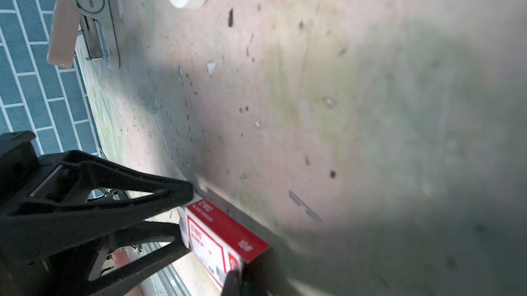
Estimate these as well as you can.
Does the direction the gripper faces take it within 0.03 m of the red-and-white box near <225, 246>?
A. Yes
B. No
A. Yes
